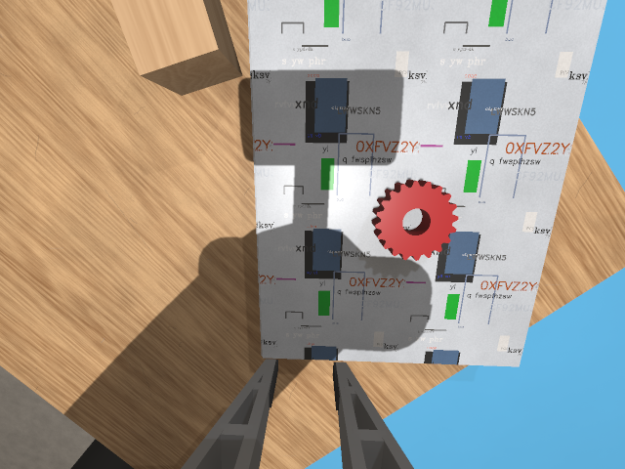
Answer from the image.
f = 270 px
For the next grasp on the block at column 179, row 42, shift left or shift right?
left
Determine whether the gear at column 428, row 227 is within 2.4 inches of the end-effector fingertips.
No.
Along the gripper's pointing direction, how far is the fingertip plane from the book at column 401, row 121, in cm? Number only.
3.8
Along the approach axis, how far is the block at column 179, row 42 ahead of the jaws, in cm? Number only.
2.4
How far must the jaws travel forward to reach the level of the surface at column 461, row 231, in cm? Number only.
4.0
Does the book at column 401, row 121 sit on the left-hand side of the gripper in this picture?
No.
